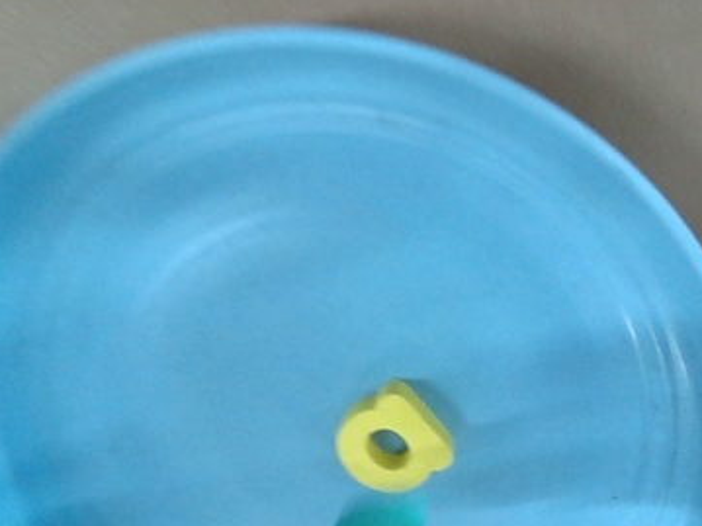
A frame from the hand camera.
Prompt: distance camera the blue plate near x=75, y=315
Round it. Don't guess: give "not visible" if it isn't shown.
Response: 19 cm

Prompt: How far would I have to move to get from the spot at x=644, y=468 to the spot at x=542, y=313 in a straight line? Round it.
Response: 5 cm

Prompt: How far does the spot at x=613, y=196 lie from the point of view of this shot? Round it.
Response: 15 cm

